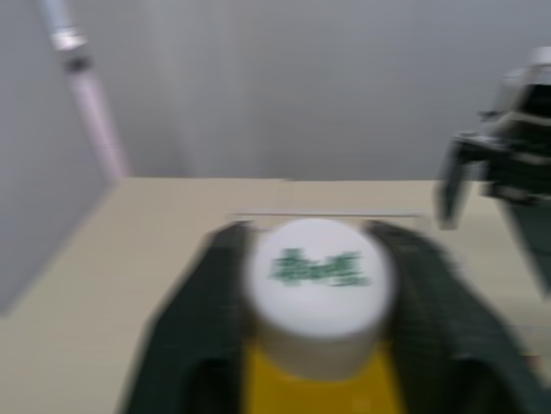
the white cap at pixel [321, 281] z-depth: 0.079 meters.
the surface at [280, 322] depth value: 0.075 meters.
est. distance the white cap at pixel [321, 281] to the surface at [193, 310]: 0.027 meters.
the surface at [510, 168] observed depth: 0.271 meters.
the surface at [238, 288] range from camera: 0.071 meters.
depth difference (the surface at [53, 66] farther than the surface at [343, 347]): 0.723 meters.
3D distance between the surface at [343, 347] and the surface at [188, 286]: 0.031 meters.
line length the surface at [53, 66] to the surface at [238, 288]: 0.906 meters.
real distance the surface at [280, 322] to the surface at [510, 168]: 0.258 meters.
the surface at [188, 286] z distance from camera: 0.069 meters.
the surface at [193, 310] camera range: 0.064 meters.
